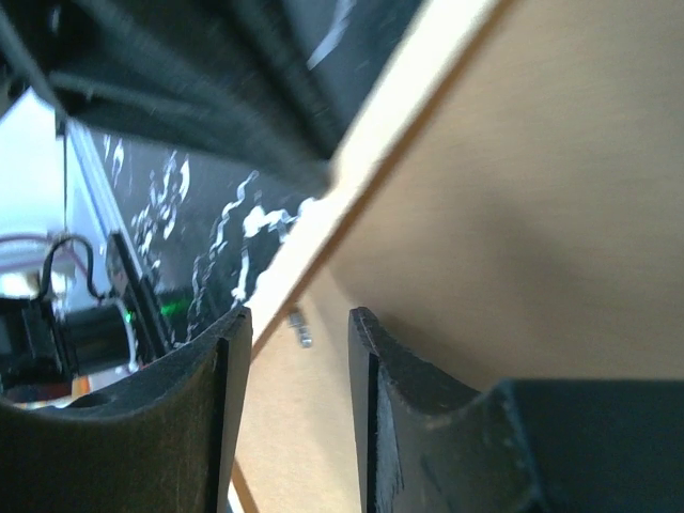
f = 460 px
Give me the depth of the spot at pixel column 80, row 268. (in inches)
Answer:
23.2 in
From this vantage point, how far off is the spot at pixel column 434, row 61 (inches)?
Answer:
4.2 in
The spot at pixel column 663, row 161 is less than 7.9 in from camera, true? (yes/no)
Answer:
yes
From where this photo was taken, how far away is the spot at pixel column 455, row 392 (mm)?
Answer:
78 mm
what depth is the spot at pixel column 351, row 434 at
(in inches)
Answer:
7.0 in
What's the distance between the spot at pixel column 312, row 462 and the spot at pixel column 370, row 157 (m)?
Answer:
0.141 m
